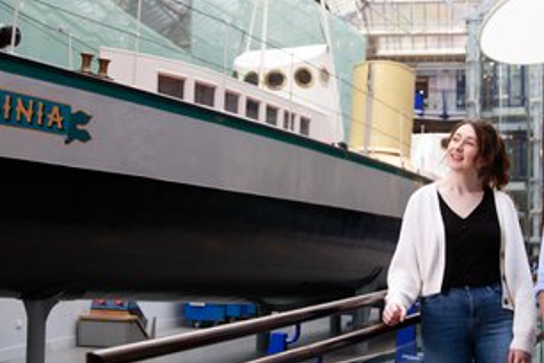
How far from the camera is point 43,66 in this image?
5054 mm

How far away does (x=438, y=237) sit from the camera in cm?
238

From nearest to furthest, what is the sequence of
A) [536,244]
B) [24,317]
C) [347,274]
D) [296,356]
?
[296,356]
[347,274]
[24,317]
[536,244]

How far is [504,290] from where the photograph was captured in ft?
7.71

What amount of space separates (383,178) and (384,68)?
8.86ft

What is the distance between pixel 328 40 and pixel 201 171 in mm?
4467

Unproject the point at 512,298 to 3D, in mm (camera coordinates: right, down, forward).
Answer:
(731, 354, 2346)

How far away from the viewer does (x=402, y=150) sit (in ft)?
37.1

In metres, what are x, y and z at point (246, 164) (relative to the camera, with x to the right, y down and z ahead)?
(-0.21, -0.14, 6.42)

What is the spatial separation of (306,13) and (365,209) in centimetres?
745

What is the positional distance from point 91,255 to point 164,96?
49.4 inches

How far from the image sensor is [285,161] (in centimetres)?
690

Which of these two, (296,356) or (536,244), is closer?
(296,356)

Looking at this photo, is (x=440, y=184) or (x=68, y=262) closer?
(x=440, y=184)

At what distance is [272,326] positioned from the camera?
227 centimetres

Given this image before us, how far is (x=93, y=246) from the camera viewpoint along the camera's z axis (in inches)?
222

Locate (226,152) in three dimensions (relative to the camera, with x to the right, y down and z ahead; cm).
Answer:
(-35, -23, 623)

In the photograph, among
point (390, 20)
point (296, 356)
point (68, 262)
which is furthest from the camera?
point (390, 20)

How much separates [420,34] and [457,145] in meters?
35.7

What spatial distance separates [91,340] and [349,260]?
16.2 feet

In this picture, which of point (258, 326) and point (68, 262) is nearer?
point (258, 326)

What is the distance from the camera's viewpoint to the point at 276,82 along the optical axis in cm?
992

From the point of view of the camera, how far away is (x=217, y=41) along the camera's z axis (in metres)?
12.1
